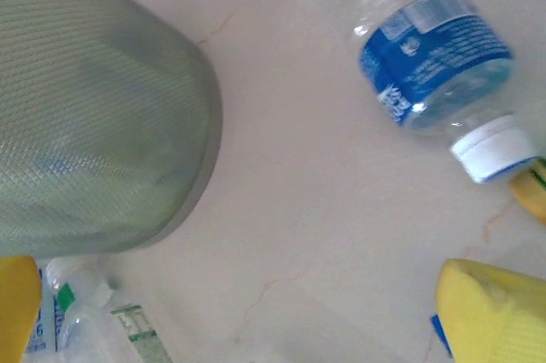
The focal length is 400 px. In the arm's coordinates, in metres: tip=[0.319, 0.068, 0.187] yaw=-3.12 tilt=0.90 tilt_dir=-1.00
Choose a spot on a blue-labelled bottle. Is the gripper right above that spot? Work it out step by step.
Blue-labelled bottle: pixel (434, 62)
Going straight down, the gripper lands at: (401, 257)
Offset right in the image ≈ 0.037 m
Offset up in the image ≈ 0.089 m
Image right, in the arm's axes = (cos(yaw), sin(yaw)) = (cos(-3.12), sin(-3.12)) = (-1.000, -0.022)
Image up, in the arm's axes = (-sin(yaw), cos(yaw)) = (0.022, -1.000)
Move = offset right × image right + offset up × image up = 0.037 × (-1.000, -0.022) + 0.089 × (0.022, -1.000) = (-0.035, -0.090) m
Goal = tip + move = (0.319, 0.068) + (-0.035, -0.090) = (0.284, -0.022) m
Length of the move = √((-0.035)² + (-0.090)²) = 0.097 m
Lined up (within 0.02 m)? 0.097 ≥ 0.02, so no
